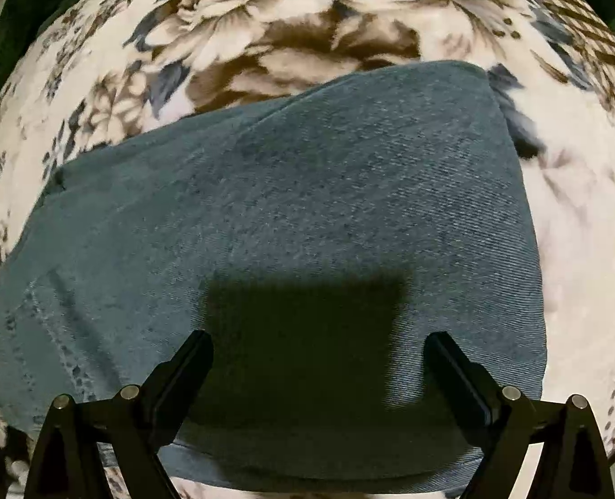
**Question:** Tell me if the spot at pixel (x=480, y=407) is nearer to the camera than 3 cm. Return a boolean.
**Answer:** false

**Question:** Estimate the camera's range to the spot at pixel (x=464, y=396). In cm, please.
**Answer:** About 7.0 cm.

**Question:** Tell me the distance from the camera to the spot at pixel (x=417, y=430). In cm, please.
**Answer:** 10.4 cm or so.

